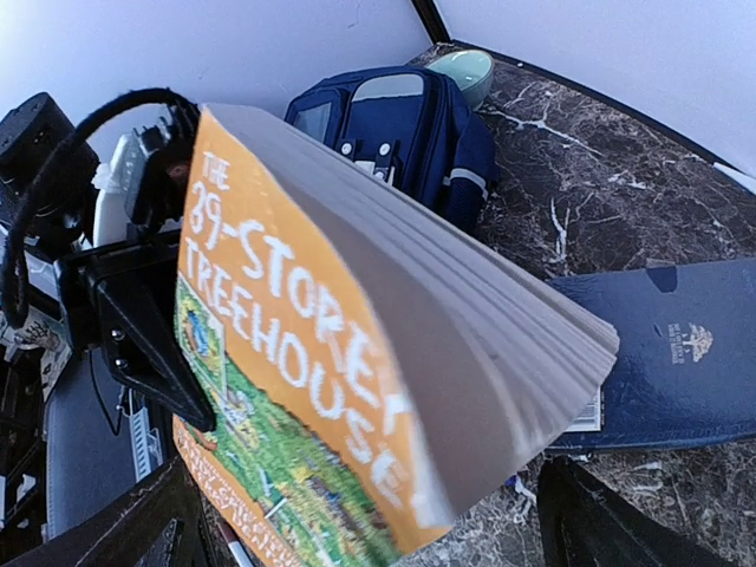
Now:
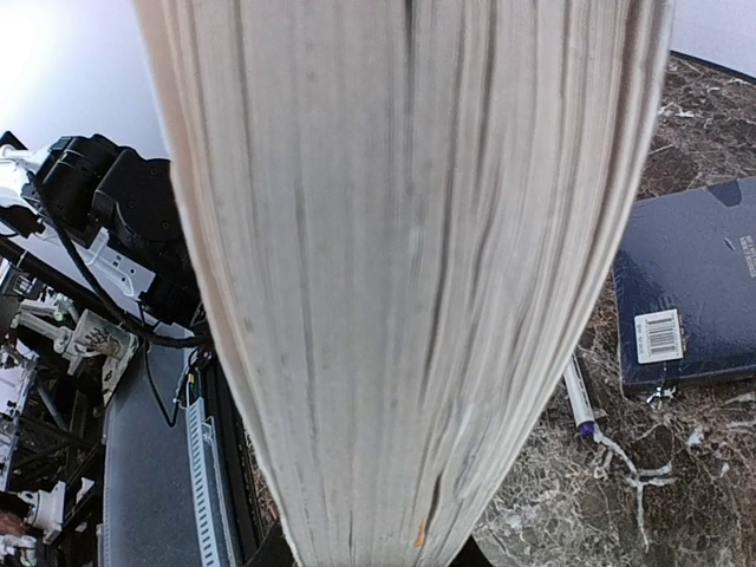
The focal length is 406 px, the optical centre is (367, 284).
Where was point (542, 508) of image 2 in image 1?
[467, 544]
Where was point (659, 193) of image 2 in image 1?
[601, 265]
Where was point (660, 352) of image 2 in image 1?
[581, 423]
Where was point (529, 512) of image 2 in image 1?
[456, 546]
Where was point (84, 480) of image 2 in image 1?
[26, 476]
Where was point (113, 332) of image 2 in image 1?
[54, 326]
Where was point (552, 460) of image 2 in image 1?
[478, 504]
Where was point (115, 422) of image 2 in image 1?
[55, 418]
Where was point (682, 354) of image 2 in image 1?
[599, 428]
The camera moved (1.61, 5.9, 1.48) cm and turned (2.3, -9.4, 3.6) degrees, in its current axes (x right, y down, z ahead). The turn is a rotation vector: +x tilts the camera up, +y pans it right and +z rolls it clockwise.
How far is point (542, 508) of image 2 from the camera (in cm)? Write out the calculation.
Match in image 1: (467, 544)
Lens distortion: too large to triangulate
Depth by eye ~ 23.3 cm
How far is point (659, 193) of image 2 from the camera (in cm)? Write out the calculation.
Match in image 1: (601, 265)
Lens distortion: too large to triangulate
Depth by eye ~ 28.4 cm
